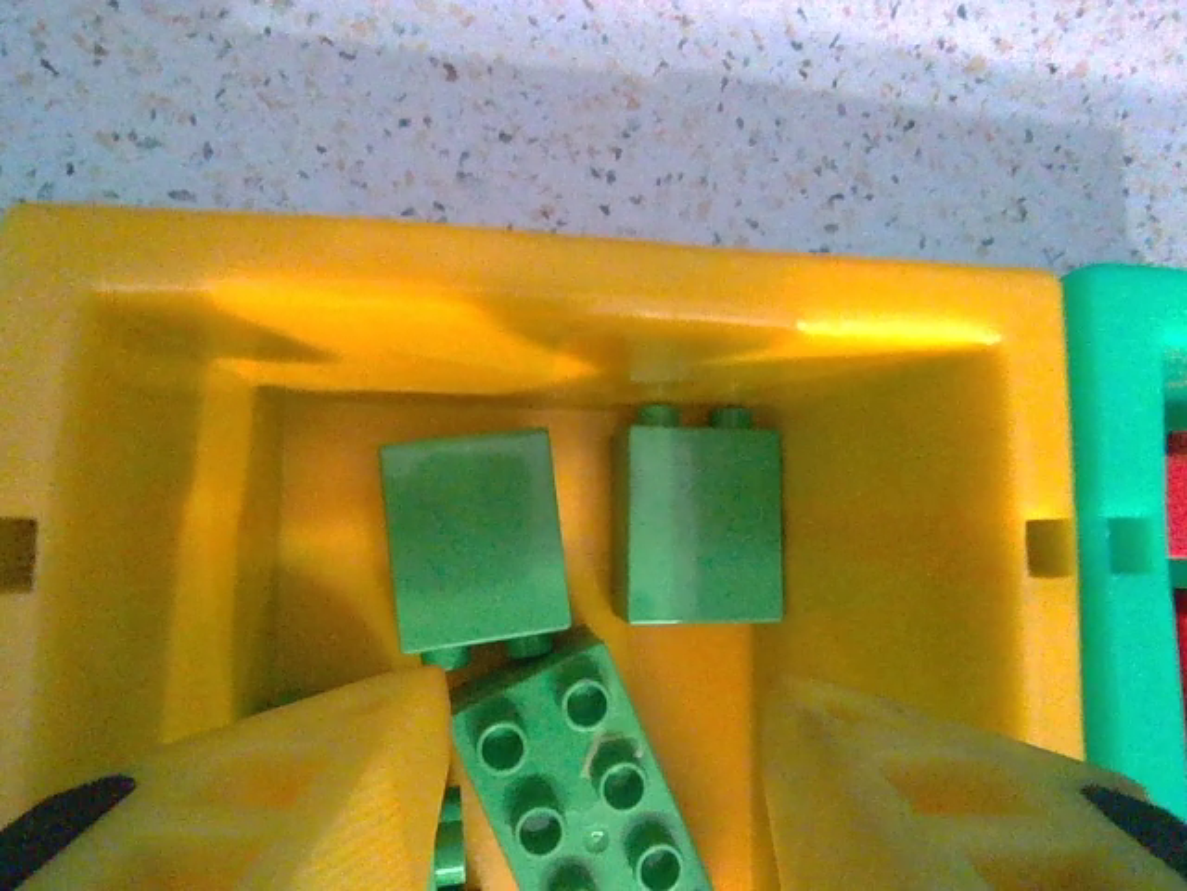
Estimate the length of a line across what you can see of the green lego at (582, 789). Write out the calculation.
Physical span: about 3.1 cm
Edge pixels: (492, 830), (654, 757)
Span in the image = sqrt((654 - 492)^2 + (830 - 757)^2) = 178 px
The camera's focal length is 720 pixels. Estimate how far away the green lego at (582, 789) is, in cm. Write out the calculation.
Distance = focal length * physical span / span in the image = 720 * 3.1 / 178 = 12.5 cm
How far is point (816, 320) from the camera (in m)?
0.08
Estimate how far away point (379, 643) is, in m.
0.14
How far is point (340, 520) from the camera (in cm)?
14.1
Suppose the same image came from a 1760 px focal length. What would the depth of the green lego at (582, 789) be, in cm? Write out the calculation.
Distance = focal length * physical span / span in the image = 1760 * 3.1 / 178 = 30.7 cm
